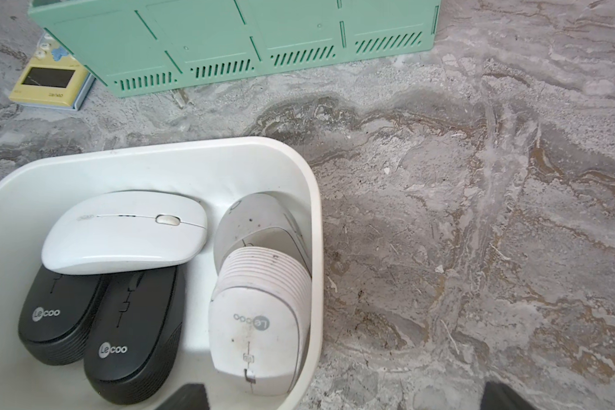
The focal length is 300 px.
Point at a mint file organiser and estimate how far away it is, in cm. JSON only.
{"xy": [287, 14], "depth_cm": 25.1}
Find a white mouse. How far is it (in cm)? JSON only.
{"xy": [130, 231], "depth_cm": 22.0}
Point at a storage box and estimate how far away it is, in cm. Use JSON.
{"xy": [4, 400], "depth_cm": 19.5}
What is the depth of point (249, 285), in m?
0.167
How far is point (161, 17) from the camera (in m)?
0.247
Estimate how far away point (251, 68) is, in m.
0.296
